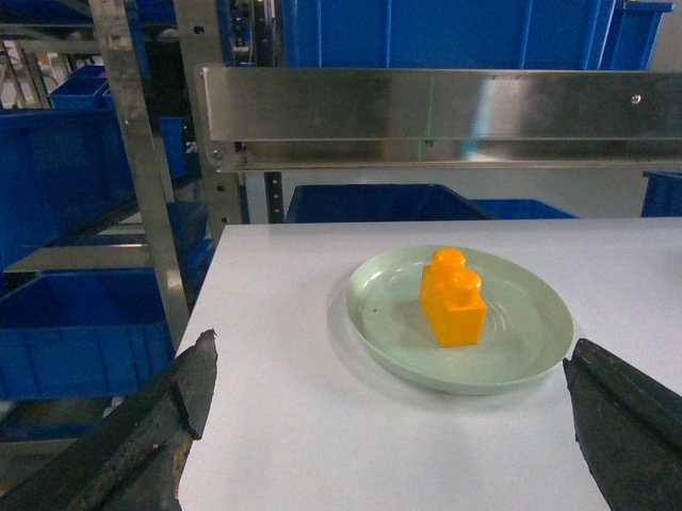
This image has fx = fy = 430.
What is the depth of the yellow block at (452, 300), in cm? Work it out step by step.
True size: about 7.7 cm
Edge pixels: (442, 248), (461, 344)
Apparent size = sqrt((461 - 442)^2 + (344 - 248)^2) = 98 px
Distance from the camera = focal length * true size / apparent size = 430 * 7.7 / 98 = 33.8 cm
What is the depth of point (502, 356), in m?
0.327
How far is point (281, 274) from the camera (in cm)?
42.6
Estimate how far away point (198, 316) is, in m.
0.366
